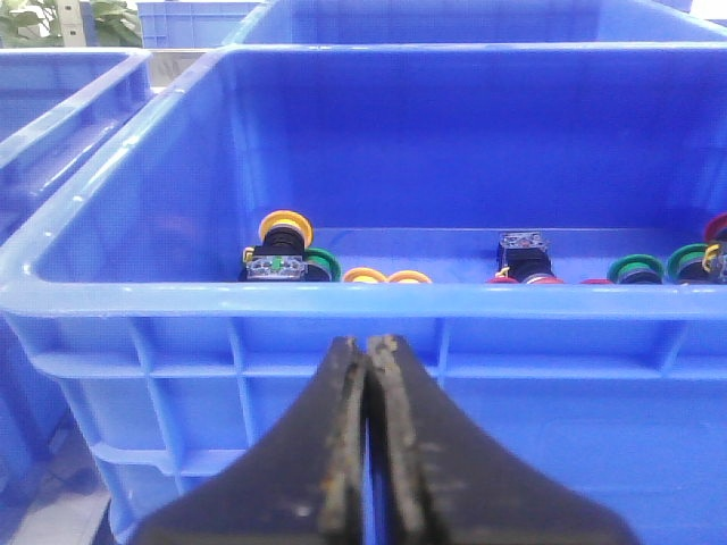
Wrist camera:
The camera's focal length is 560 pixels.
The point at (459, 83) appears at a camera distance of 0.438 meters.
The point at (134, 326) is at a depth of 0.169 meters.
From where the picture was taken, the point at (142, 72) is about 0.410 meters away.
